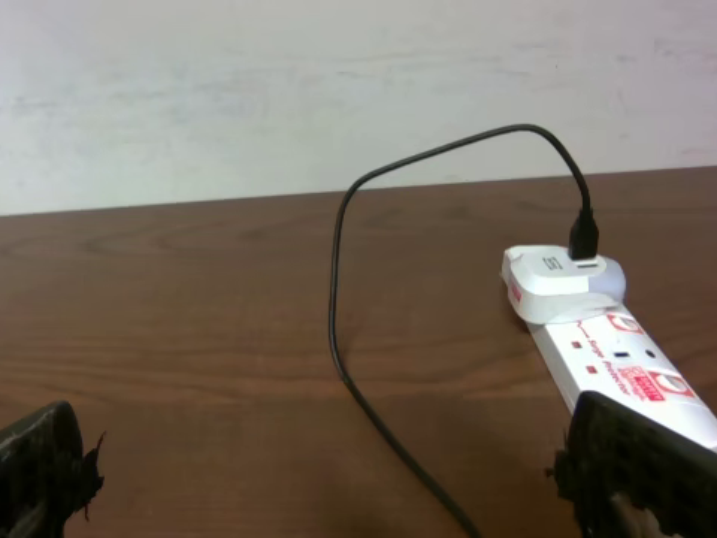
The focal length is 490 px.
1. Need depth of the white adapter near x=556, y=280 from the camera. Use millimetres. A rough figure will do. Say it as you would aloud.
three hundred thirty millimetres
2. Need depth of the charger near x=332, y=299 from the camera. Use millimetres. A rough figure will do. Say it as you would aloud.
four hundred millimetres
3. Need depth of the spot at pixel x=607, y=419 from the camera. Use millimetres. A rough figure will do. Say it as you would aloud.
ninety millimetres
